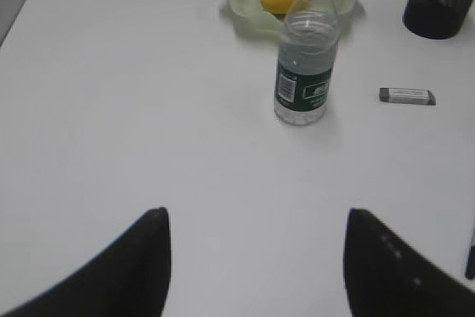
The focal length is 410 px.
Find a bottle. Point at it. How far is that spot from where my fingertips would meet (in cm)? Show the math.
Where the fingertips would meet: at (256, 250), depth ≈ 12.0 cm
Bottle: at (311, 31), depth ≈ 37.6 cm
Forward = object depth - fingertip depth = 37.6 - 12.0 = 25.6 cm
Right of the fingertips ≈ 5.6 cm
Down from the fingertips ≈ -12.2 cm
Distance = sqrt(forward^2 + right^2 + down^2) = sqrt(25.6^2 + 5.6^2 + (-12.2)^2) = 28.9 cm
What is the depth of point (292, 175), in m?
0.419
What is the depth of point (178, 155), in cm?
43.8
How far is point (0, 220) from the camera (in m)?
0.389
